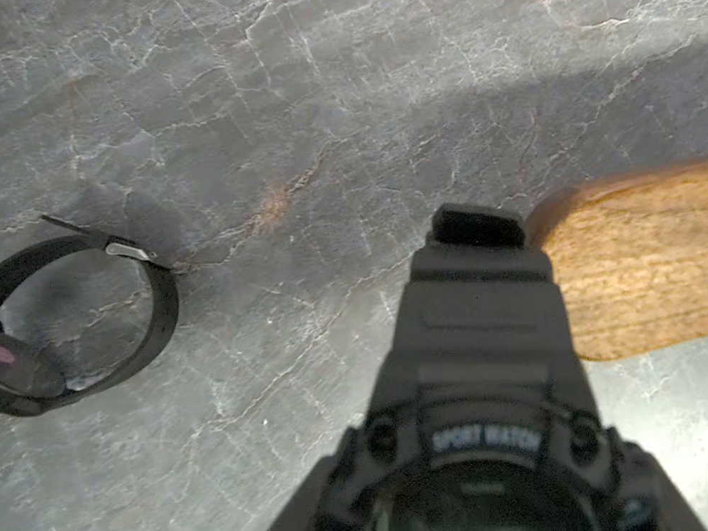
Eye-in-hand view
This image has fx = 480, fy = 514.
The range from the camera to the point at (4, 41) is 0.246 m.
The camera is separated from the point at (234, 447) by 0.230 m.
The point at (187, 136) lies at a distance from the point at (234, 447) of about 0.128 m.
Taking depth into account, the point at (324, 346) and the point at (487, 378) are 0.147 m apart.
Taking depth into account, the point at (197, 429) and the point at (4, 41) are 0.180 m apart.
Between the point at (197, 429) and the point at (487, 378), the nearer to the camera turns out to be the point at (487, 378).
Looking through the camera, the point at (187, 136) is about 0.233 m away.
